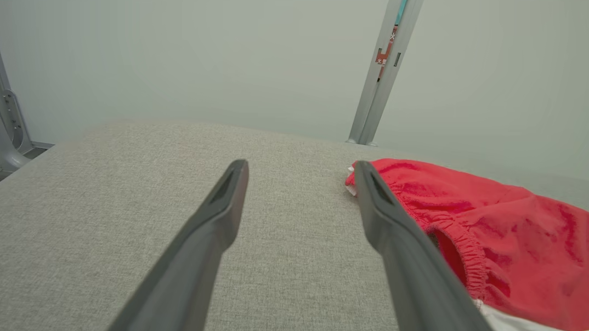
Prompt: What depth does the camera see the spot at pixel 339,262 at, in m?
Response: 0.244 metres

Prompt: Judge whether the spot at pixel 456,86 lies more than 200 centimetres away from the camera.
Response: no

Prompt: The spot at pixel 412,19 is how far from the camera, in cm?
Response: 62.9 centimetres

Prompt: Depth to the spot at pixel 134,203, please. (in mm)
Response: 267 millimetres

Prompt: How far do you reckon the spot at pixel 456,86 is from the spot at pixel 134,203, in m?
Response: 0.792 metres

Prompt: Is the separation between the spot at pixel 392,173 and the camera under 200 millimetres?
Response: no

